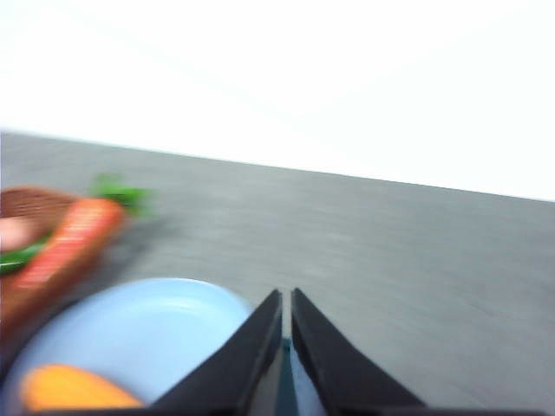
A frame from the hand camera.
Operator: So how far away from us is the carrot at x=65, y=241 in this picture?
Robot: 414 millimetres
Operator: So how far away from us is the spot at pixel x=407, y=321 in this picture?
Robot: 415 millimetres
Operator: So how far away from us is the spot at pixel x=465, y=113 in this picture?
Robot: 590 millimetres
Operator: So how far away from us is the spot at pixel x=231, y=365 in this picture?
Robot: 77 millimetres
Operator: So how far away from us is the spot at pixel x=148, y=288 in this picture?
Robot: 408 millimetres
